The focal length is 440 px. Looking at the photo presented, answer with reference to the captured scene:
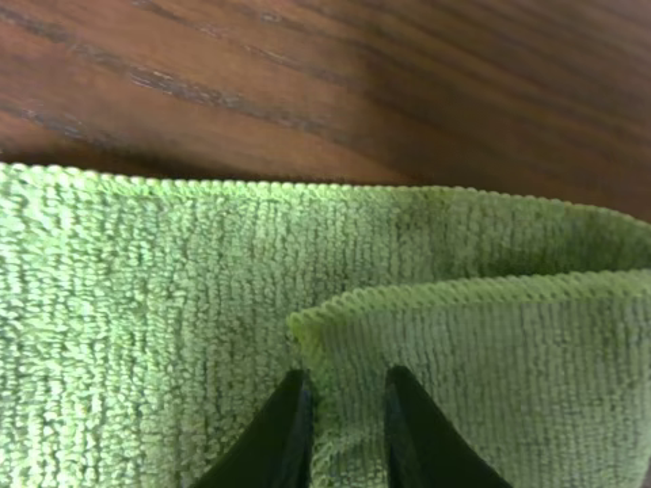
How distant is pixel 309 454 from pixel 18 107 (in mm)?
97

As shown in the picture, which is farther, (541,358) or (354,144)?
(354,144)

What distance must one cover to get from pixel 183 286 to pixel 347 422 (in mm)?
45

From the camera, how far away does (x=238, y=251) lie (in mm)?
96

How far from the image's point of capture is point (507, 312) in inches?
3.60

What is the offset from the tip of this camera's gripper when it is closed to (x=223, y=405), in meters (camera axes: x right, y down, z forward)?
(-0.026, 0.001, 0.002)

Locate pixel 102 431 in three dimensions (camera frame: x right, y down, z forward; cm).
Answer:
(-4.6, 3.9, 9.3)

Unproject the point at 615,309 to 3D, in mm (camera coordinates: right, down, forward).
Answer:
(62, 14, 91)

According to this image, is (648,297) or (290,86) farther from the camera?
(290,86)

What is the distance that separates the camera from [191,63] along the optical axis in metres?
0.106

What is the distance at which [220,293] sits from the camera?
9.6cm

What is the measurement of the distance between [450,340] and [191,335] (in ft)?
0.181

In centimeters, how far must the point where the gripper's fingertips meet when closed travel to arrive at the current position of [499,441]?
3.7

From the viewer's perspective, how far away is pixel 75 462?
9.3cm

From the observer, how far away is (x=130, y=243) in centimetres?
9.2

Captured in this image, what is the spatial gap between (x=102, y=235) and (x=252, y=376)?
0.043 meters

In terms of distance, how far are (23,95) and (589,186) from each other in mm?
151

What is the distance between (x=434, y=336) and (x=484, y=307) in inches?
0.48

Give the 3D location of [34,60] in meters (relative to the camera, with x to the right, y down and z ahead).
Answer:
(-0.064, -0.041, 0.099)

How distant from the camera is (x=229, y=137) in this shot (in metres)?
0.107

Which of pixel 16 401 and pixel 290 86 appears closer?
pixel 16 401

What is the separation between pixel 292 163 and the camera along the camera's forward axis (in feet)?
0.362

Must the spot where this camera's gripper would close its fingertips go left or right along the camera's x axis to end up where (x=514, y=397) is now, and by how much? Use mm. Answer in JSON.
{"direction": "right", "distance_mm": 38}

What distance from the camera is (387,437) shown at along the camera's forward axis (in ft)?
0.300
